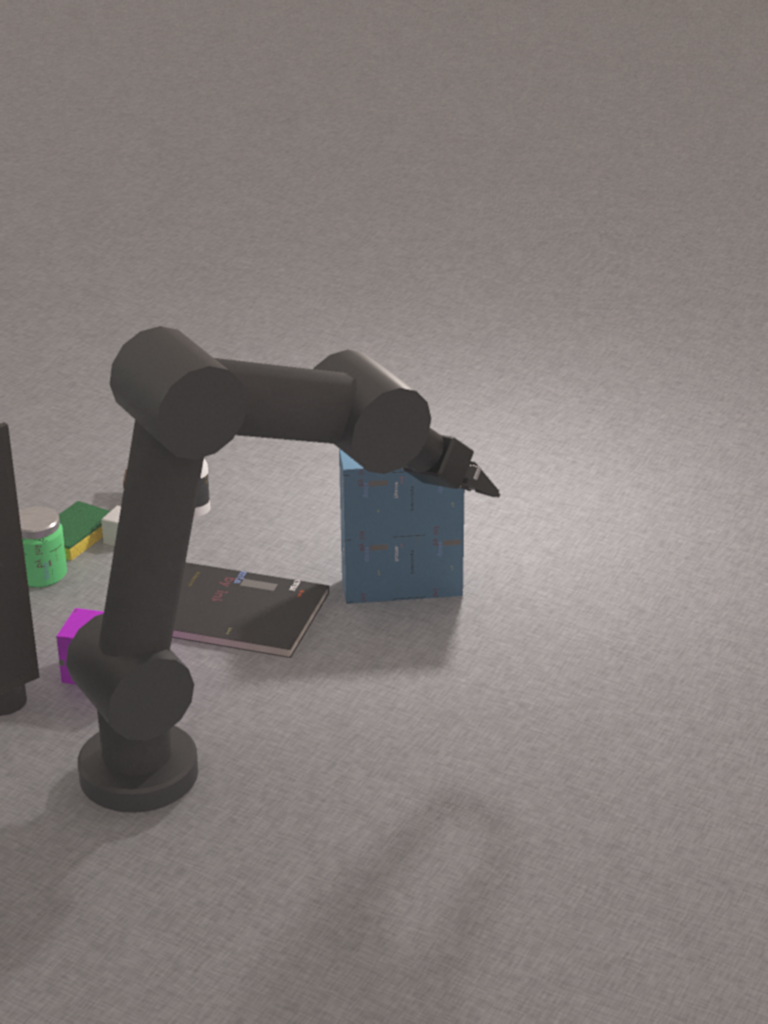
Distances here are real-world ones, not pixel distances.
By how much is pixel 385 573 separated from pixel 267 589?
6.53 inches

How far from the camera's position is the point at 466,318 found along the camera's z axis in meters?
3.385

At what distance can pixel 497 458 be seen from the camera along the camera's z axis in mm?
2948

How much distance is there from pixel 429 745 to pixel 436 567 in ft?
1.086

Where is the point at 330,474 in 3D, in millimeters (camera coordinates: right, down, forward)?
(-82, -57, 2909)

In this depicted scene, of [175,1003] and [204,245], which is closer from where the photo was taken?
[175,1003]

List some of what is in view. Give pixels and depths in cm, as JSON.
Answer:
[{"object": "book", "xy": [246, 609], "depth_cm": 256.9}]

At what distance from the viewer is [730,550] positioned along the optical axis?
271.2 centimetres

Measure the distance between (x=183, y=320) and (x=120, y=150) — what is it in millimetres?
895

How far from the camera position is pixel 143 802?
7.273 feet

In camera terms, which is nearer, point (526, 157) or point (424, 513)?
point (424, 513)

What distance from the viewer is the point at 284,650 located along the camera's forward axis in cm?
249.2

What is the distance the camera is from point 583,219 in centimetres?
377.5

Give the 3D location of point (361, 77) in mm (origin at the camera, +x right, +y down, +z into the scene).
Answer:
(-54, -1039, 4548)

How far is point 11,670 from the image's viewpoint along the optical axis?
86.53 inches

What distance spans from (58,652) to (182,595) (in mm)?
233

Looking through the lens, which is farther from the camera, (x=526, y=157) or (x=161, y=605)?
(x=526, y=157)

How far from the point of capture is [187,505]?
209.6cm
